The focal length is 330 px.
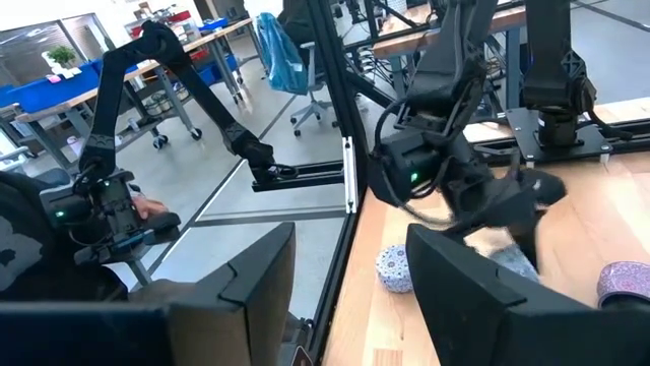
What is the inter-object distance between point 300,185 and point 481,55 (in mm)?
500

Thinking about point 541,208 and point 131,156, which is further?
point 131,156

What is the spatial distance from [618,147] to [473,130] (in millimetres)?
250

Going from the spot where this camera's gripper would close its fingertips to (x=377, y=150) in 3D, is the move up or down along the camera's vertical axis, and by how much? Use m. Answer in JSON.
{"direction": "up", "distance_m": 0.052}

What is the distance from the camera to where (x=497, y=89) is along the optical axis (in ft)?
7.645

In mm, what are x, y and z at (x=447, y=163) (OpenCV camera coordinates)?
(140, -20, 372)

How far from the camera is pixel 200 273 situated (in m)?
1.889

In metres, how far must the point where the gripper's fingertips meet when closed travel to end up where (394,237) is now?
0.453

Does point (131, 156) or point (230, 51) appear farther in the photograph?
point (230, 51)

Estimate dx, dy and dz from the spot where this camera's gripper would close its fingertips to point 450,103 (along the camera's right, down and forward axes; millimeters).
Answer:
(125, -101, 241)

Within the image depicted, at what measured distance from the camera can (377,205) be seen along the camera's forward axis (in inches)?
24.75

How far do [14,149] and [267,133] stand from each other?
2.420 metres

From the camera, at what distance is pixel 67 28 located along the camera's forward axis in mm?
3707

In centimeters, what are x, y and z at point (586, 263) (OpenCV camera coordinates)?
(32.5, 10.2, 40.3)

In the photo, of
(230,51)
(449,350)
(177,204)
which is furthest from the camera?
(230,51)

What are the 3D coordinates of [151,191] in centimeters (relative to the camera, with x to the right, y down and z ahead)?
(-162.7, 9.9, 311.7)

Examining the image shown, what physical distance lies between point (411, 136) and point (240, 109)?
4.538 metres

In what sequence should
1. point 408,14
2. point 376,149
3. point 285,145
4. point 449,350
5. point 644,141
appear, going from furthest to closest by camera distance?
point 285,145
point 408,14
point 644,141
point 376,149
point 449,350

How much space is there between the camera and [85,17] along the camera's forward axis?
3876mm

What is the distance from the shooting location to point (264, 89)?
5048mm

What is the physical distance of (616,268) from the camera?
34.6cm

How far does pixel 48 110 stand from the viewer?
2.623 m

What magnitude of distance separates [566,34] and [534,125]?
21.2cm

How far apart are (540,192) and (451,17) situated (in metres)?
0.213

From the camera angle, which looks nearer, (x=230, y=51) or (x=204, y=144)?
(x=204, y=144)

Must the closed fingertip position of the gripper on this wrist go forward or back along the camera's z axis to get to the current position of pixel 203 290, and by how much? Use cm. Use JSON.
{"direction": "back", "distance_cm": 4.6}

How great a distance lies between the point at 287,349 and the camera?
365mm
